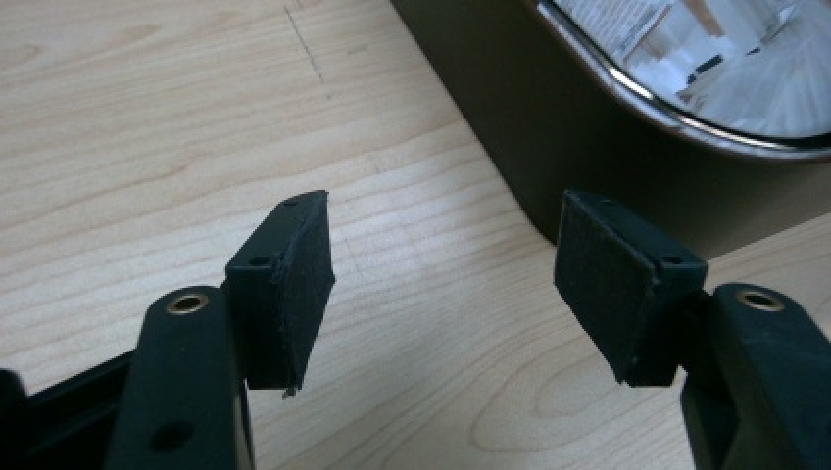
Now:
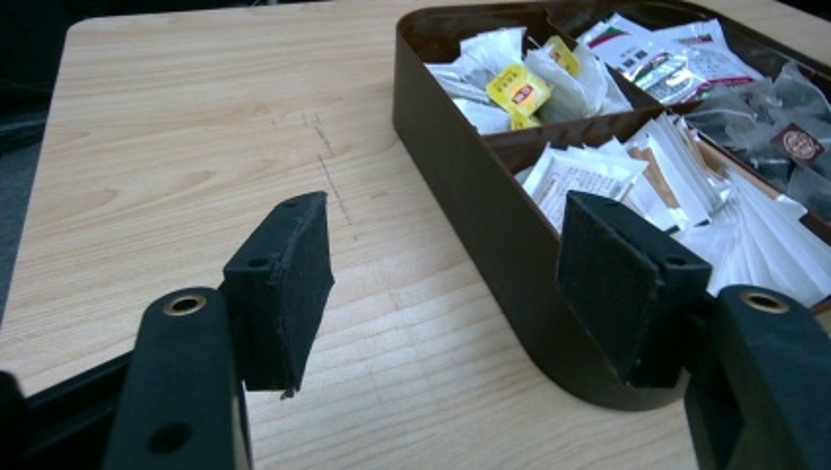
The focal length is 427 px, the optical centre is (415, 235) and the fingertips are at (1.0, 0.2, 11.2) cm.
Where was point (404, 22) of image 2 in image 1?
out of view
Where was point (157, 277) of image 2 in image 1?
[95, 141]
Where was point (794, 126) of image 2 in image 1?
out of view
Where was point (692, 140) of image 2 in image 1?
out of view
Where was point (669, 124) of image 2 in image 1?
out of view
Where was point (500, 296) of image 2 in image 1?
[498, 158]
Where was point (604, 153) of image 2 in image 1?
out of view
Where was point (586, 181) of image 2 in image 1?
[610, 7]
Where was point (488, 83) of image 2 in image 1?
out of view
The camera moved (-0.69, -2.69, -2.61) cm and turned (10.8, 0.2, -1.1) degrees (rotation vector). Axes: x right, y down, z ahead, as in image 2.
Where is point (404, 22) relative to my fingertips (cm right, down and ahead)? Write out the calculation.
Same point in image 1: out of view, so can't triangulate
Estimated depth ≈ 25.8 cm
Right of the camera = (x − centre x) × depth / focal length = (404 − 415) × 25.8 / 427 = -0.7 cm
Down from the camera = (y − centre y) × depth / focal length = (22 − 235) × 25.8 / 427 = -12.9 cm
From the fingertips = (right, down, depth) − fingertips = (-0.7, -12.9, 25.8) − (1.0, 0.2, 11.2) = (-1.7, -13.1, 14.6) cm
Between the fingers? no
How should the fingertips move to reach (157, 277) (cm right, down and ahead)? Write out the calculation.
Same point in image 1: (95, 141)
Lens distortion: small
With the camera's turn undone = (95, 141) rotated by (-10.8, -0.2, 1.1) degrees = (102, 217)
Parallax in y = 217 − 277 = -60 px
Pixels from centre = 217 − 235 = -18 px
Depth = (focal length × move down − pixels from centre × move ahead) / parallax = (427 × (-2.69) − (-18) × (-2.61)) / (-60) = (-1148.63 − 46.98) / (-60) = -1195.61 / (-60) = 19.9 cm
Right of the camera = (x − centre x) × depth / focal length = (157 − 415) × 19.9 / 427 = -12.0 cm
Down from the camera = (y − centre y) × depth / focal length = (277 − 235) × 19.9 / 427 = 2.0 cm
From the fingertips = (right, down, depth) − fingertips = (-12.0, 2.0, 19.9) − (1.0, 0.2, 11.2) = (-13.0, 1.8, 8.7) cm
Between the fingers? no
